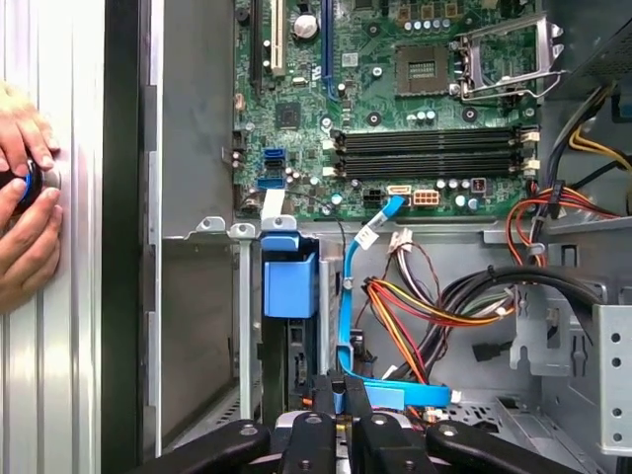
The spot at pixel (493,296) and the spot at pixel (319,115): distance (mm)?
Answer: 201
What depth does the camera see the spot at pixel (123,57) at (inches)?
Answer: 7.2
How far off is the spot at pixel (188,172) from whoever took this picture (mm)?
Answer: 265
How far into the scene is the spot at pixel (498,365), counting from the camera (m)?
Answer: 0.315
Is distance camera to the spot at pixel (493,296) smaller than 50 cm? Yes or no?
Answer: Yes
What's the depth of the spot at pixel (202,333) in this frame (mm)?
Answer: 283
